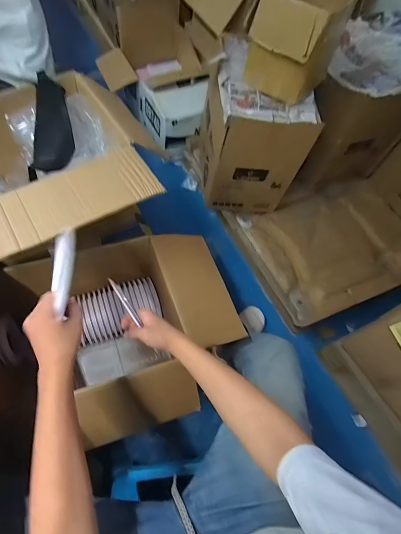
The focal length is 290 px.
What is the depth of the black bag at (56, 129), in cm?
84.4
